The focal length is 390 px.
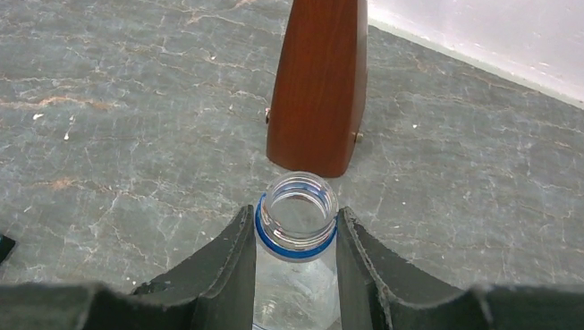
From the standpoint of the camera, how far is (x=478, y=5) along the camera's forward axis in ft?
1.465

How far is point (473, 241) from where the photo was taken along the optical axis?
1.203ft

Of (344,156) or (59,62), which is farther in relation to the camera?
(59,62)

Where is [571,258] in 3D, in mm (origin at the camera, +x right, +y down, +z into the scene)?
(268, 90, 359)

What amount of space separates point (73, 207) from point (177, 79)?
18.1 centimetres

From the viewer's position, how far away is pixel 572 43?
425 millimetres

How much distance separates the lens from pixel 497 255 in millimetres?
360

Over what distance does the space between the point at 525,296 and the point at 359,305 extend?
62mm

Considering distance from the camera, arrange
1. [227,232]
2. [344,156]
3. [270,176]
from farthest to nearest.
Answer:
1. [270,176]
2. [344,156]
3. [227,232]

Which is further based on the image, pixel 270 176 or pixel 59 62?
pixel 59 62

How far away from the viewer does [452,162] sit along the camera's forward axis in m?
0.409

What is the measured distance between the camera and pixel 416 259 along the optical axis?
35.8 centimetres

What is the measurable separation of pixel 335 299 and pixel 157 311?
136mm

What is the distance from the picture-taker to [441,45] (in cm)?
49.8

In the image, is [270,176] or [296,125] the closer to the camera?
[296,125]

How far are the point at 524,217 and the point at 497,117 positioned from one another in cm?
12.3

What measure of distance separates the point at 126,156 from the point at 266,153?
0.146 metres

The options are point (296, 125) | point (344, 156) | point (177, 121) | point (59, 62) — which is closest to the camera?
point (296, 125)

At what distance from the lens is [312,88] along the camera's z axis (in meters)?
0.313

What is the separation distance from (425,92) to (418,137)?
65 millimetres

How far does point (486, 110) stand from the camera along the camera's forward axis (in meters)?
0.443

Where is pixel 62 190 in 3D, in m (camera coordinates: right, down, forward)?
(-0.229, 0.026, 0.389)

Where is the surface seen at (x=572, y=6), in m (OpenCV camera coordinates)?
(0.295, -0.166, 0.397)
